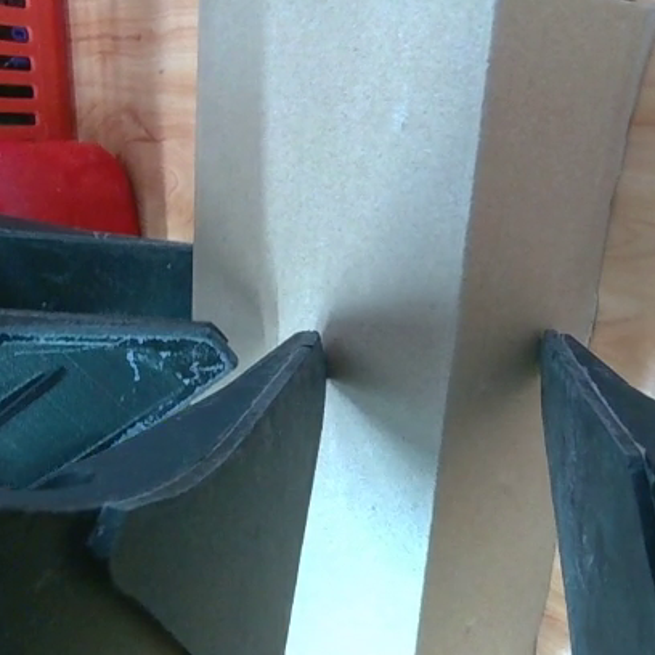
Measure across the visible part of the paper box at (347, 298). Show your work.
Physical size ≈ 10.5 cm
Endpoints: (194, 297), (595, 301)
Apparent size = √((595 − 194)² + (301 − 297)²) = 401 px
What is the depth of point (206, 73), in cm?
16.8
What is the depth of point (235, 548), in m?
0.086
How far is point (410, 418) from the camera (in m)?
0.137
